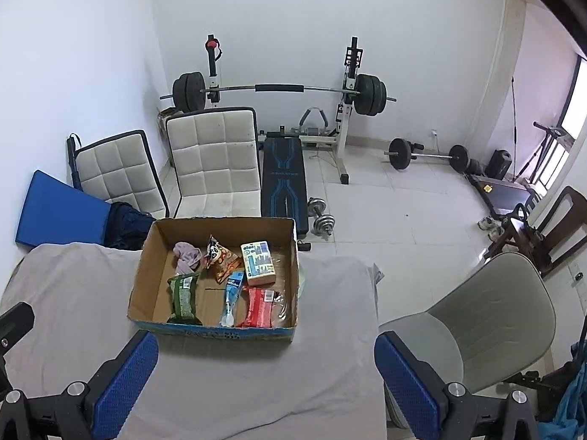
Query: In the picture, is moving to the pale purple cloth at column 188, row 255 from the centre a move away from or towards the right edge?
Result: away from
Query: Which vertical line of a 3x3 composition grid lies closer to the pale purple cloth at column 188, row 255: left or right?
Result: left
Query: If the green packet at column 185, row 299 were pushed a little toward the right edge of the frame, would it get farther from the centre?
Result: no
